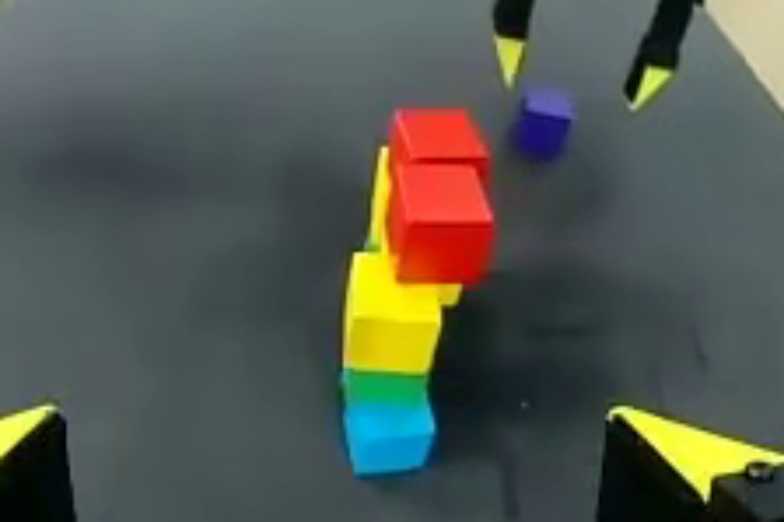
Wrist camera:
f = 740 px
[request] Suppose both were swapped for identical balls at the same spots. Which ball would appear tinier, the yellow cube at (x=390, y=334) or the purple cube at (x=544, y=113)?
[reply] the purple cube
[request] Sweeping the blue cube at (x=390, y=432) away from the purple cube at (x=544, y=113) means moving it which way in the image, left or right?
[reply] left
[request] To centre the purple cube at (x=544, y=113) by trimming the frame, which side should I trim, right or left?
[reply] left
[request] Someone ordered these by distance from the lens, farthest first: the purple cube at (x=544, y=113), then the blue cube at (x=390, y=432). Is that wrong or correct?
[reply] correct
